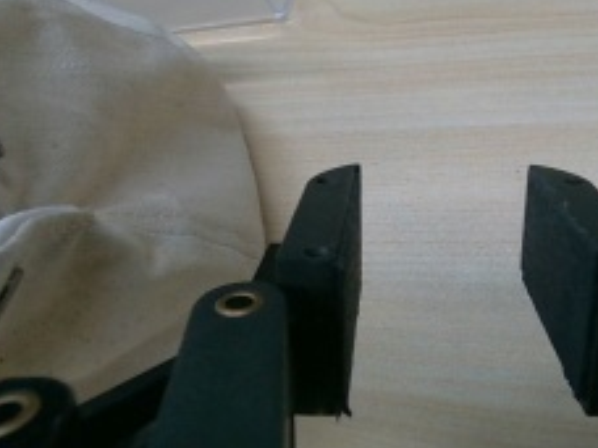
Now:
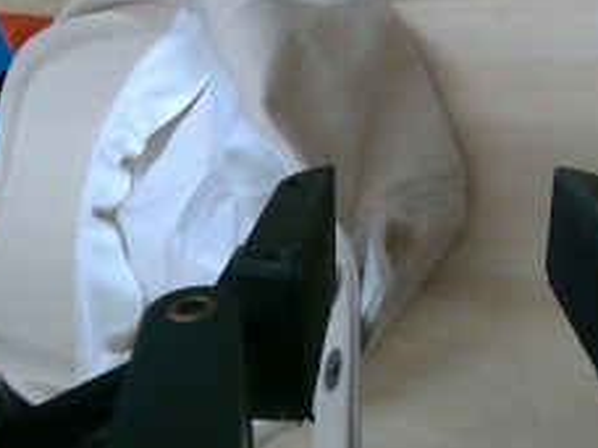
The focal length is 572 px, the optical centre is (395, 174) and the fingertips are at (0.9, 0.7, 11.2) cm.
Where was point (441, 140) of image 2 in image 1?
[238, 196]
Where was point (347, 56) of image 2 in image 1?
[112, 59]
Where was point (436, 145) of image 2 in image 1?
[225, 196]
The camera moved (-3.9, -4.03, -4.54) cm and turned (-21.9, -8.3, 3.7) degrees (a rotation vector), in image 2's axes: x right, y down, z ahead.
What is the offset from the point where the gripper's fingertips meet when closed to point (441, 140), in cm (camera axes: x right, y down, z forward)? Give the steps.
Same point in image 1: (238, 196)
Lens distortion: small
With the camera's turn undone = (238, 196) rotated by (21.9, 8.3, -3.7) degrees = (313, -20)
Parallax in y = -20 - 140 = -160 px
Pixels from centre = -20 - 174 = -194 px
Depth = (focal length · move down - pixels from centre · move ahead) / parallax = (572 · (-4.03) - (-194) · (-4.54)) / (-160) = (-2305.16 - 880.76) / (-160) = -3185.92 / (-160) = 19.9 cm
Right of the camera = (x - centre x) · depth / focal length = (441 - 395) · 19.9 / 572 = 1.6 cm
Down from the camera = (y - centre y) · depth / focal length = (140 - 174) · 19.9 / 572 = -1.2 cm
From the fingertips = (right, down, depth) - fingertips = (1.6, -1.2, 19.9) - (0.9, 0.7, 11.2) = (0.7, -1.9, 8.7) cm
Is that point where the fingertips would close? no
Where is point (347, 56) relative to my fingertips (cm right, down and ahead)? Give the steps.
Same point in image 1: (112, 59)
Lens distortion: small
With the camera's turn undone = (112, 59) rotated by (21.9, 8.3, -3.7) degrees = (160, -165)
Parallax in y = -165 - 56 = -221 px
Pixels from centre = -165 - 174 = -339 px
Depth = (focal length · move down - pixels from centre · move ahead) / parallax = (572 · (-4.03) - (-339) · (-4.54)) / (-221) = (-2305.16 - 1539.06) / (-221) = -3844.22 / (-221) = 17.4 cm
Right of the camera = (x - centre x) · depth / focal length = (347 - 395) · 17.4 / 572 = -1.5 cm
Down from the camera = (y - centre y) · depth / focal length = (56 - 174) · 17.4 / 572 = -3.6 cm
From the fingertips = (right, down, depth) - fingertips = (-1.5, -3.6, 17.4) - (0.9, 0.7, 11.2) = (-2.4, -4.3, 6.2) cm
Is that point where the fingertips would close? no
